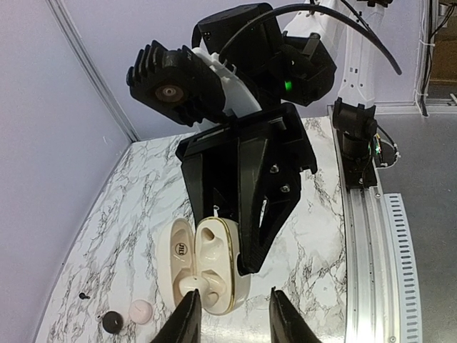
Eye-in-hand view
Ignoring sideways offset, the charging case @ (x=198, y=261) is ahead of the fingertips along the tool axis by 0.03 m.
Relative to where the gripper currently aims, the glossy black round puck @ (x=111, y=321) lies 0.25 m left and 0.34 m down.
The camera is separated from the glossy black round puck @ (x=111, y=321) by 0.38 m.
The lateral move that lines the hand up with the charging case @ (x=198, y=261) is 0.02 m left.
